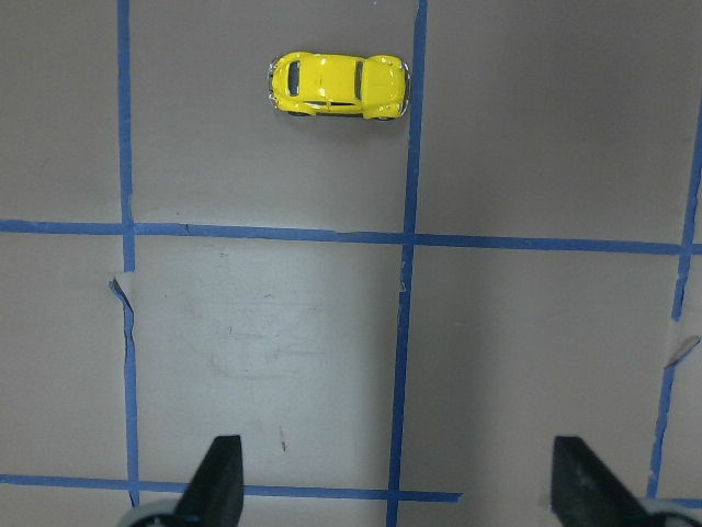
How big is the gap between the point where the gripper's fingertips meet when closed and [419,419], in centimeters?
32.0

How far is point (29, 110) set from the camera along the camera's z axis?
0.426m

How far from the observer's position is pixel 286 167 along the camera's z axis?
0.434 meters

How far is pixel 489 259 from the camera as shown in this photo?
1.460 ft

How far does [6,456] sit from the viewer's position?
1.542 feet

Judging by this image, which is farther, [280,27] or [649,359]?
[649,359]

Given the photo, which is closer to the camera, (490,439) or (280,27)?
(280,27)

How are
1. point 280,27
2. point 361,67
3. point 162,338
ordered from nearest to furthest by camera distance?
point 361,67 < point 280,27 < point 162,338

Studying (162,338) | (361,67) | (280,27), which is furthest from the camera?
(162,338)

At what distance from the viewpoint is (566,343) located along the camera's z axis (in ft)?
1.494

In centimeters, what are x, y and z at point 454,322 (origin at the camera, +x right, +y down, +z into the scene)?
(9.0, 5.0, 45.3)

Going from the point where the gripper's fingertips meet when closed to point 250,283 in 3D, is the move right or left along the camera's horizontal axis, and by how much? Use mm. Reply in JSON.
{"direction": "left", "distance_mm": 103}

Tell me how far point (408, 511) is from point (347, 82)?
0.386 metres

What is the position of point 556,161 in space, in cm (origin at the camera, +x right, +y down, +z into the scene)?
(17.2, -8.8, 43.3)

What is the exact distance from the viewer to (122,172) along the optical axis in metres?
0.434

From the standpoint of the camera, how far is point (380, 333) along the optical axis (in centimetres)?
45.4

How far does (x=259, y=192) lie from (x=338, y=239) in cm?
7.9

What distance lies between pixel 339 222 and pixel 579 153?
8.36 inches

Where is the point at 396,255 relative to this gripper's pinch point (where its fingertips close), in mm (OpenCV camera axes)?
(25, -66, 284)

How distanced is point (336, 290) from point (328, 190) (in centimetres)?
8.7

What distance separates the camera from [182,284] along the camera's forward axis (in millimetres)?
448

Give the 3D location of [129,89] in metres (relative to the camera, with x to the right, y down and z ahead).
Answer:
(-0.187, -0.147, 0.424)

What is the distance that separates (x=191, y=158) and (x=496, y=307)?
0.966 feet

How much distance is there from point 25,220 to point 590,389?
522 mm

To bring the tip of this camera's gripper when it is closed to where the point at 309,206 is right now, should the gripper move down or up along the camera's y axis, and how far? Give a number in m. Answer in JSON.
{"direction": "up", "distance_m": 0.108}

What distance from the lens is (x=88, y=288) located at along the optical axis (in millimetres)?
448
